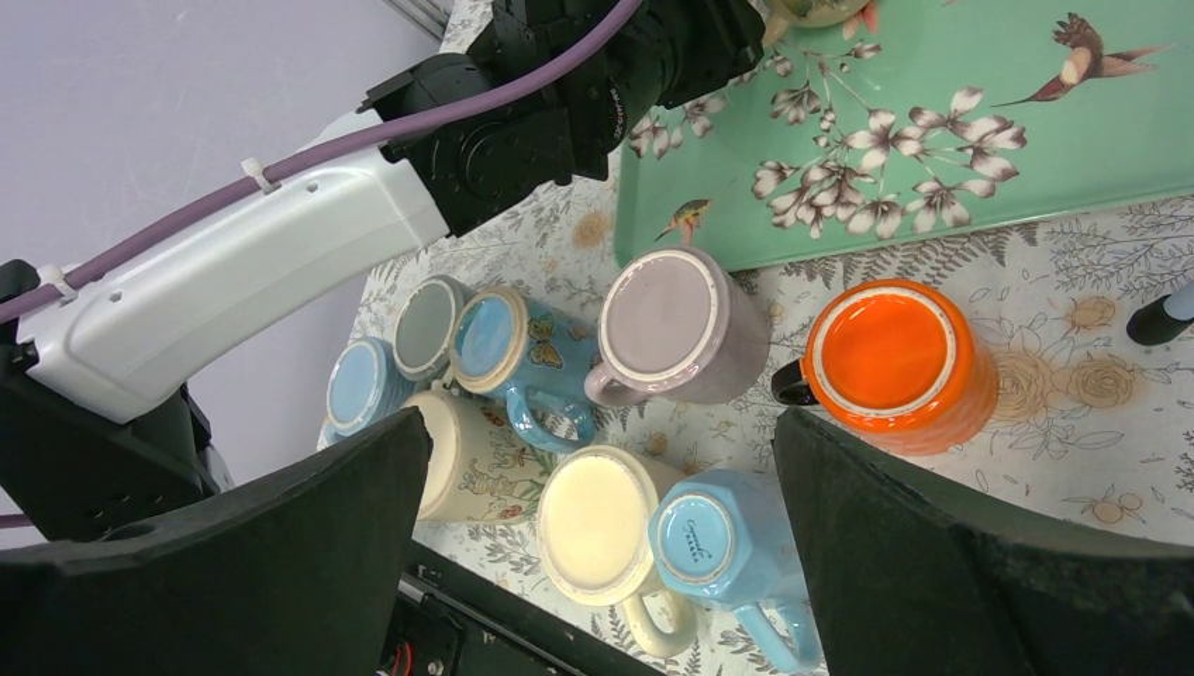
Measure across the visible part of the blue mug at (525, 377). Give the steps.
True size ≈ 8.9 cm
Edges: (509, 417), (555, 310)
Size in the image = √((555 - 509)² + (417 - 310)²) = 116 px
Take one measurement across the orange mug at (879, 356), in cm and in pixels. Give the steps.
True size ≈ 10.8 cm
Edges: (812, 325), (992, 409)
Size in the image = √((992 - 812)² + (409 - 325)²) = 199 px
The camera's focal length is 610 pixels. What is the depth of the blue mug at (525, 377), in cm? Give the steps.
Distance from the camera = focal length · true size / size in the image = 610 · 8.9 / 116 = 46.8 cm
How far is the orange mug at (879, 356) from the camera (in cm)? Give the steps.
Distance from the camera = focal length · true size / size in the image = 610 · 10.8 / 199 = 33.1 cm
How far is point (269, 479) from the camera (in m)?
0.098
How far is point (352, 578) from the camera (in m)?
0.105
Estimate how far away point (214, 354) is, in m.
0.289
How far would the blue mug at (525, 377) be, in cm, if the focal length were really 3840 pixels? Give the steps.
Distance from the camera = focal length · true size / size in the image = 3840 · 8.9 / 116 = 294.6 cm
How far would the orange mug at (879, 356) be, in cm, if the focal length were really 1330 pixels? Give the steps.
Distance from the camera = focal length · true size / size in the image = 1330 · 10.8 / 199 = 72.2 cm
